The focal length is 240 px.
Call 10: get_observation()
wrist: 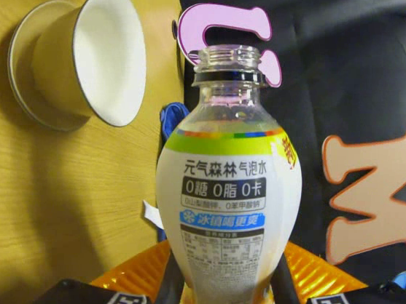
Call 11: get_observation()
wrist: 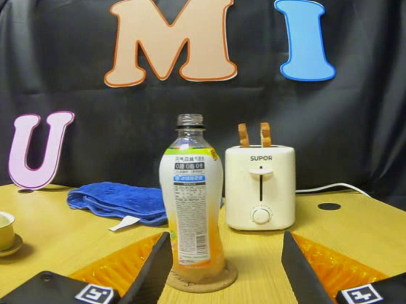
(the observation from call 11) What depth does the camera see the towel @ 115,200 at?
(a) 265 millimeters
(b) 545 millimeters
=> (b)
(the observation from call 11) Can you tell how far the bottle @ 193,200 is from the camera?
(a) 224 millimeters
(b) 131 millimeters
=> (a)
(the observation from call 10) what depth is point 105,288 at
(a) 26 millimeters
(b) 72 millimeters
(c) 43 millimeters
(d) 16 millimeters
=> (b)
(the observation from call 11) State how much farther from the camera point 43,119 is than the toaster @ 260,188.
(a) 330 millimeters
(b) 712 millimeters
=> (a)
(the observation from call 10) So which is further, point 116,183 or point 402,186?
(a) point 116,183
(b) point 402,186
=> (b)
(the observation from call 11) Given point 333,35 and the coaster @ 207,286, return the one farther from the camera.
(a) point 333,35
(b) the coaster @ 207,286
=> (a)
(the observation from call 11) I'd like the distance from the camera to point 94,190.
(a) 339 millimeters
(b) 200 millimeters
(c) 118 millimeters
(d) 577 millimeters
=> (d)
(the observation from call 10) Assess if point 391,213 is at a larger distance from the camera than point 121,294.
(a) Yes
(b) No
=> (a)
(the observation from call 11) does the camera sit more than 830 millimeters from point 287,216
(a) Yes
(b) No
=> (b)
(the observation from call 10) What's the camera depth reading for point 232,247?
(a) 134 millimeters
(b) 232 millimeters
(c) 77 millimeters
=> (c)
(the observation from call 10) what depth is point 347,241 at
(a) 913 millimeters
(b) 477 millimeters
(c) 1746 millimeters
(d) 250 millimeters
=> (b)
